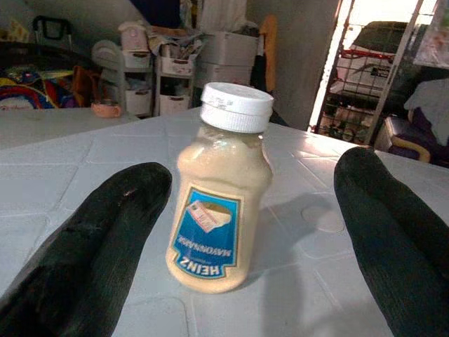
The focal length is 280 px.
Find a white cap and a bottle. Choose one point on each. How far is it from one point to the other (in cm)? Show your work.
White cap: pixel (236, 108), depth ≈ 15.0 cm
Bottle: pixel (223, 168), depth ≈ 16.2 cm
Offset in the image plane ≈ 3.2 cm
Depth offset = 16.2 - 15.0 = 1.2 cm
Distance = √(offset in the image plane² + depth offset²) = √(3.2² + 1.2²) = 3.4 cm
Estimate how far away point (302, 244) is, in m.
0.251
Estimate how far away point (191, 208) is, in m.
0.169
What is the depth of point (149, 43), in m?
1.497
